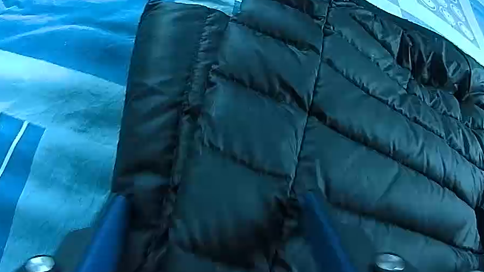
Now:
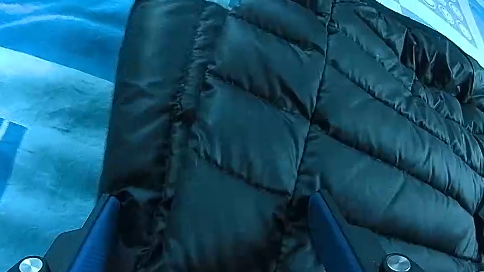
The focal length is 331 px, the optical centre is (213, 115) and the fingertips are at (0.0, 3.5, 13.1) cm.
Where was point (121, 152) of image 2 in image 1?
[133, 143]
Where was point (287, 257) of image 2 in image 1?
[288, 239]
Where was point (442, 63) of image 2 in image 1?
[438, 63]
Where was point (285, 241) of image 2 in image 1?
[287, 222]
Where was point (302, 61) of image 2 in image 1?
[299, 61]
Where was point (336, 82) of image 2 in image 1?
[331, 79]
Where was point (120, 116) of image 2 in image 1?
[131, 112]
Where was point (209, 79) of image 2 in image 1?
[213, 78]
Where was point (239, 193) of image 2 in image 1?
[242, 178]
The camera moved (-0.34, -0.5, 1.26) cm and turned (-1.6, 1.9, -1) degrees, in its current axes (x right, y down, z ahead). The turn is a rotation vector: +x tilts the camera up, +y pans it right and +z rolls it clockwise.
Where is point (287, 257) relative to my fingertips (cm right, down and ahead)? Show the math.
Match in image 1: (288, 239)
Lens distortion: too large to triangulate
Estimated depth ~ 11.1 cm
Right of the camera ~ 2.7 cm
Down from the camera ~ 5.2 cm
Offset = (right, down, depth) - fingertips = (2.7, 5.2, 11.1) - (0.0, 3.5, 13.1) = (2.7, 1.7, -2.0) cm
Between the fingers? maybe
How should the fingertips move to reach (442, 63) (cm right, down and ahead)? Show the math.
Match in image 1: (438, 63)
Lens distortion: too large to triangulate
Estimated depth ~ 20.4 cm
Right of the camera ~ 17.3 cm
Down from the camera ~ -3.9 cm
Offset = (right, down, depth) - fingertips = (17.3, -3.9, 20.4) - (0.0, 3.5, 13.1) = (17.3, -7.4, 7.3) cm
Between the fingers? no
